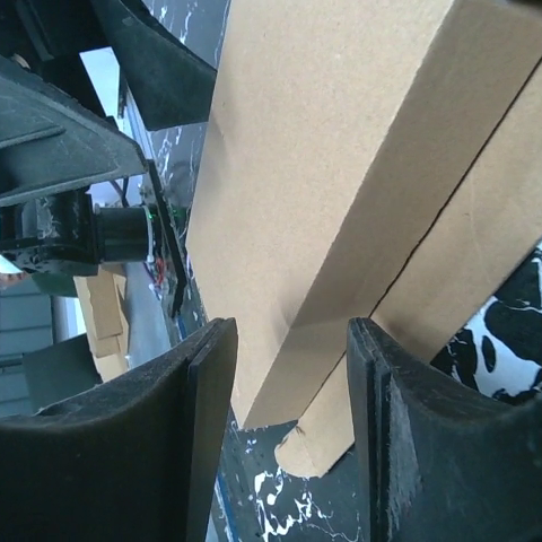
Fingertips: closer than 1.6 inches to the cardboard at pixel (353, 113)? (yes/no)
no
